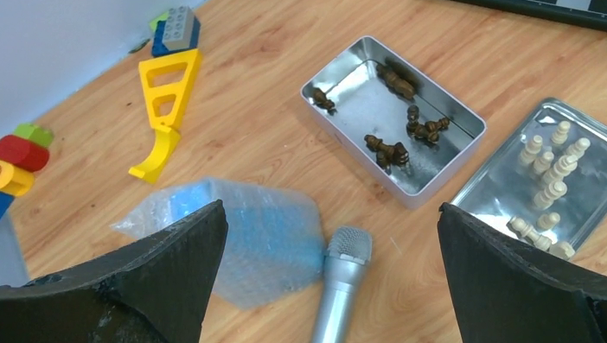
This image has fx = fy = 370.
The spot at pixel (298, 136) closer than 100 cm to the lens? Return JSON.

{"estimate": true}

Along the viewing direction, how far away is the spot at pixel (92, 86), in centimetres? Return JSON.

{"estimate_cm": 60.7}

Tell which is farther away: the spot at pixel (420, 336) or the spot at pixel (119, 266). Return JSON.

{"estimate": "spot at pixel (420, 336)"}

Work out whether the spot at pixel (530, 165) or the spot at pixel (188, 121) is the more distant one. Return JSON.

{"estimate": "spot at pixel (188, 121)"}

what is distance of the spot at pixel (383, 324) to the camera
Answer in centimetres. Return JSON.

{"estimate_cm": 37.4}

